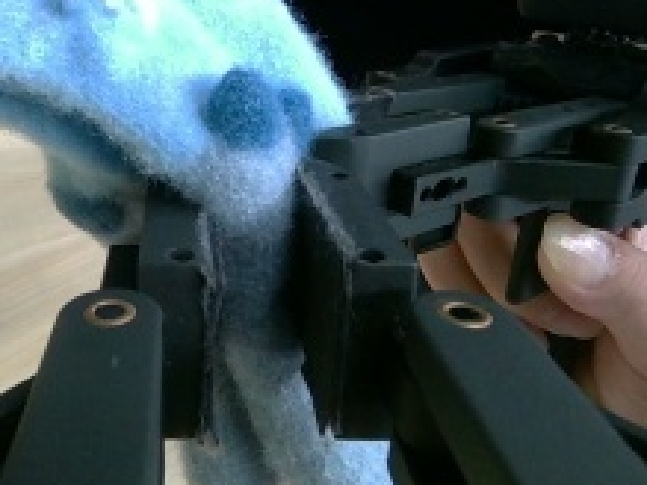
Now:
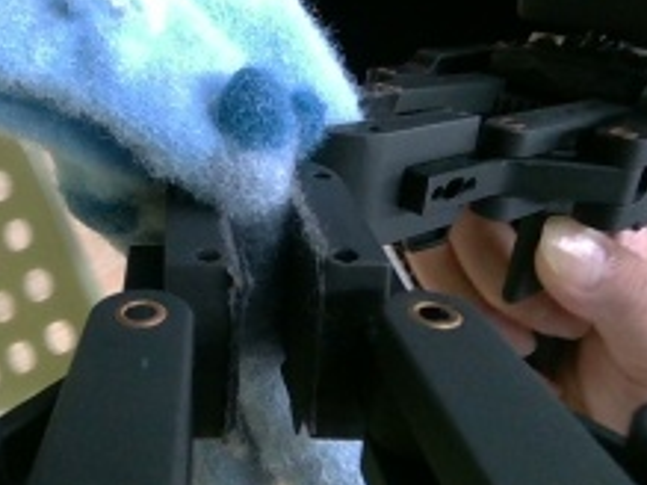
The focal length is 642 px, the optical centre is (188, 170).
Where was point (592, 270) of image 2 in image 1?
moved
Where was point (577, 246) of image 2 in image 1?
moved
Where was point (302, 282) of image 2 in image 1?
on the gripper
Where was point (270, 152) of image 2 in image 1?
moved
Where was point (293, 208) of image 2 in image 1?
moved
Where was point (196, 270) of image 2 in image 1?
on the gripper
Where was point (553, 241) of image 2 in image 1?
moved
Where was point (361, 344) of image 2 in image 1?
on the gripper
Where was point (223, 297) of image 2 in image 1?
on the gripper
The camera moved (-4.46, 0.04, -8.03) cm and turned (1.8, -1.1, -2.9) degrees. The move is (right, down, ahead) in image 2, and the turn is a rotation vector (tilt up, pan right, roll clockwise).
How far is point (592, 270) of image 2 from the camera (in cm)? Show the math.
In image 1: it moved, so can't triangulate
Estimated depth ≈ 15.1 cm
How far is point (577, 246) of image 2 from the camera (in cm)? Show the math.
In image 1: it moved, so can't triangulate
Estimated depth ≈ 14.9 cm
